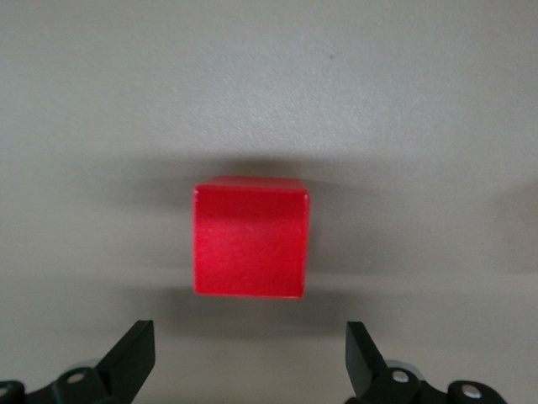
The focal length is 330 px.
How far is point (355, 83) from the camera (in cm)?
17.0
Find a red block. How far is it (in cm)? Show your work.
Position in the image: (250, 219)
Edge pixels: (194, 235), (307, 238)
Span in the image = √((307 - 194)² + (238 - 235)²) = 113 px
Real span ≈ 4.8 cm
Depth = focal length · real span / span in the image = 330 · 4.8 / 113 = 14.0 cm
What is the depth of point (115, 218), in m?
0.184
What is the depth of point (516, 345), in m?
0.199
